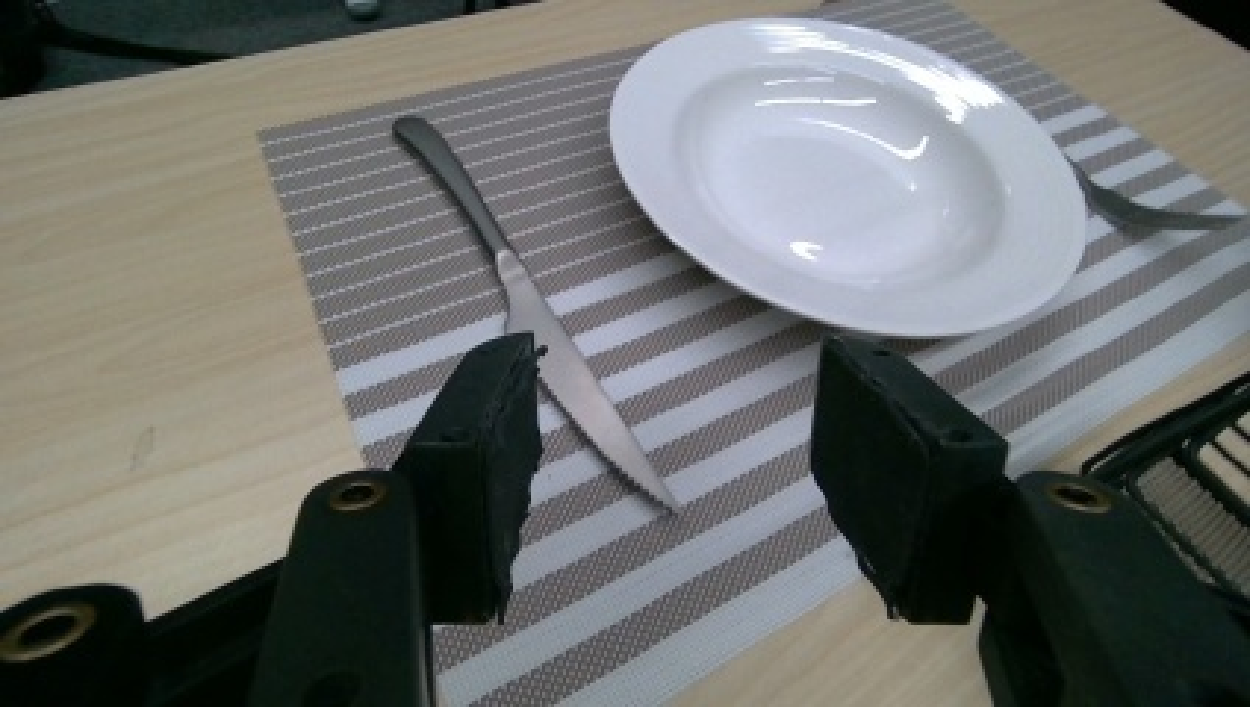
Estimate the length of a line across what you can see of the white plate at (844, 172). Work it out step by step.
Real size ≈ 20.6 cm
Edge pixels: (614, 98), (1081, 254)
Apparent size = √((1081 - 614)² + (254 - 98)²) = 492 px
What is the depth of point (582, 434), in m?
0.232
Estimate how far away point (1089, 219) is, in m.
0.326
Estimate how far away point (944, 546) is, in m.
0.075
